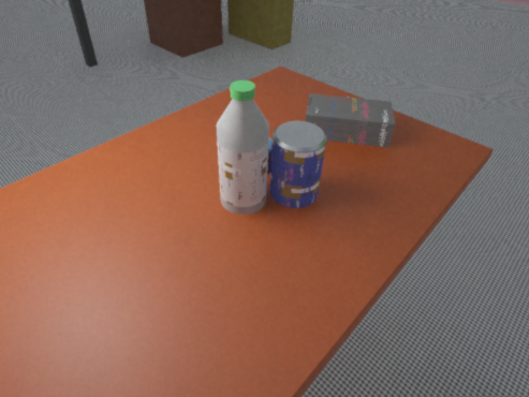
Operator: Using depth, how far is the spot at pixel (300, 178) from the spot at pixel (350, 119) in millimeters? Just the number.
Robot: 203
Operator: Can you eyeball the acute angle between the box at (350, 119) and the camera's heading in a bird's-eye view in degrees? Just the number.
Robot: 82
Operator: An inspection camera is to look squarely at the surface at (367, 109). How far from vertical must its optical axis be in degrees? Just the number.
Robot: 0
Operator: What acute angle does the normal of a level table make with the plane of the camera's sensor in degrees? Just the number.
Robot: 43
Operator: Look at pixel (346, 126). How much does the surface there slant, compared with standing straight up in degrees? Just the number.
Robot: 0
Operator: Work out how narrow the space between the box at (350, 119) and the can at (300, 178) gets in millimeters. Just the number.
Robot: 117
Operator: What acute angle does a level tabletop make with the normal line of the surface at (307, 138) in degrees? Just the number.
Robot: 90
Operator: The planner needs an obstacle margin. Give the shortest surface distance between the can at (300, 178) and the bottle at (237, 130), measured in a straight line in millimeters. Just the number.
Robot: 7
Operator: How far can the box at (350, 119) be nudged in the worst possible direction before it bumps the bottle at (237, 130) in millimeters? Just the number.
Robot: 161
